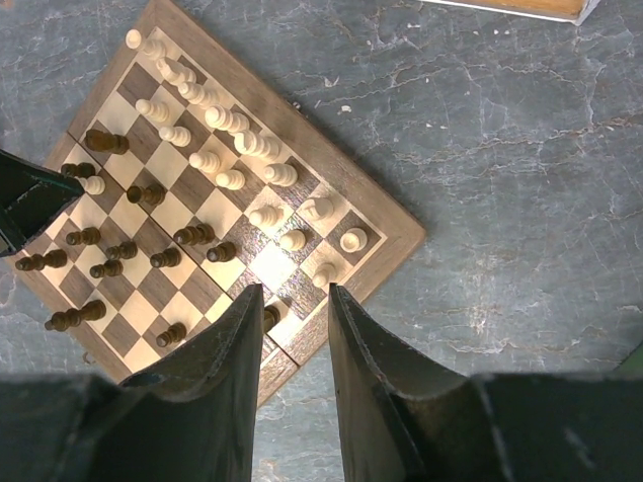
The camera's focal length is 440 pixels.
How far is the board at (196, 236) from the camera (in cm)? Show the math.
Physical size: about 28.5 cm
Edges: (71, 124), (318, 346)
Size in pixels = sqrt((318 - 71)^2 + (346 - 124)^2) = 332 px
Distance = focal length * physical size / size in pixels = 440 * 28.5 / 332 = 37.8 cm
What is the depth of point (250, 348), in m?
0.104
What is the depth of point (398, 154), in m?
0.334
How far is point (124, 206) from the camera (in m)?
0.374
